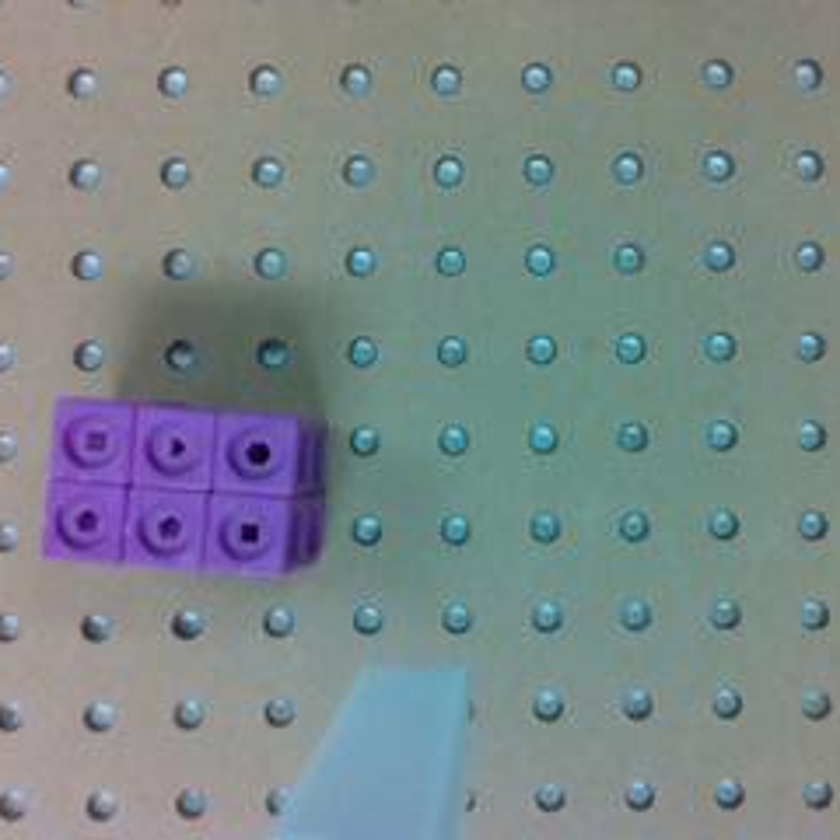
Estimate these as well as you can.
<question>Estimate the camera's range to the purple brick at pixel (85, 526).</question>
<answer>0.272m</answer>
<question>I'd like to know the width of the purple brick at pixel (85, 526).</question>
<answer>0.018m</answer>
